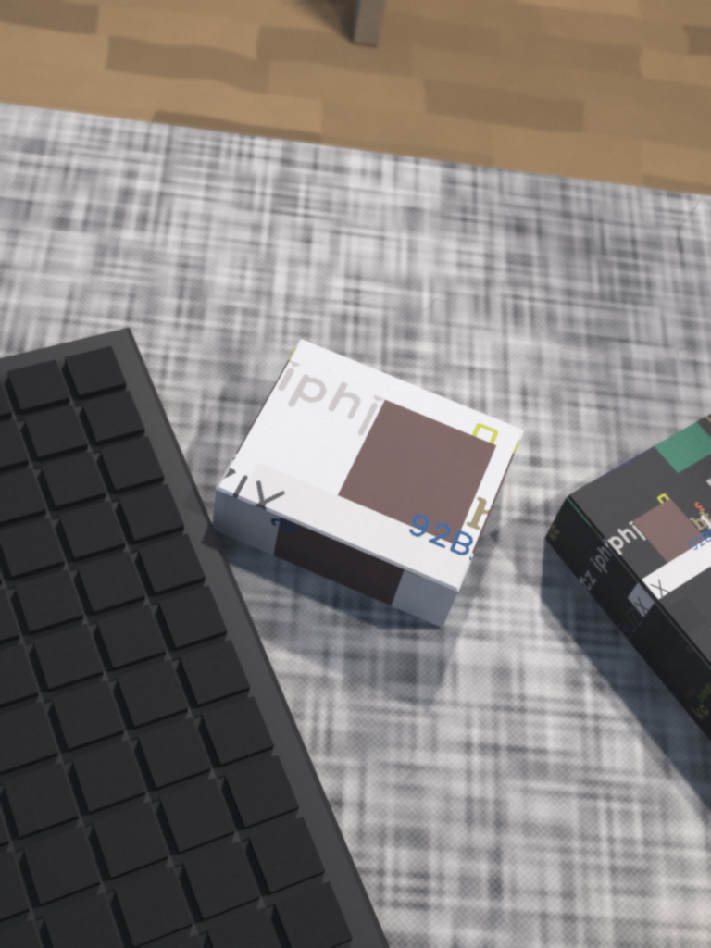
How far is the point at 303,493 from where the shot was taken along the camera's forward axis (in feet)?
1.344

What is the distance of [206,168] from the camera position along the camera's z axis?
1.685 feet

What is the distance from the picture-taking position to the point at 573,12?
1.740 metres

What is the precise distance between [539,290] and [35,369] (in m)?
0.193

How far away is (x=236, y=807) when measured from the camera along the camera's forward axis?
0.366m

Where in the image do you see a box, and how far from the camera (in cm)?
[366, 481], 41.5 cm

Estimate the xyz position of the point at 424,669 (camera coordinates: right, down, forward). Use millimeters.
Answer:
(22, 61, 413)

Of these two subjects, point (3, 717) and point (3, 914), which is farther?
point (3, 717)

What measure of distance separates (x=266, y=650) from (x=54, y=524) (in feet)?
0.249

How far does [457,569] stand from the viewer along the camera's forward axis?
40.3 centimetres

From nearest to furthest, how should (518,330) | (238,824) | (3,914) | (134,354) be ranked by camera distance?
(3,914) → (238,824) → (134,354) → (518,330)

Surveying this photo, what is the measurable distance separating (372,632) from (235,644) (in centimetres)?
4.8

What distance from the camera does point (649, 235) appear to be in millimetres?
528

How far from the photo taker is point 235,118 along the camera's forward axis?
1548 millimetres

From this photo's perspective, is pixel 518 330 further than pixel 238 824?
Yes

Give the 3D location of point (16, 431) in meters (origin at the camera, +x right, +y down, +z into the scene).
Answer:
(-0.108, -0.013, 0.419)

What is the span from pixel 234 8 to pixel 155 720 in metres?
1.435

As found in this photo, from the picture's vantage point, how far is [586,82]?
1.669 m
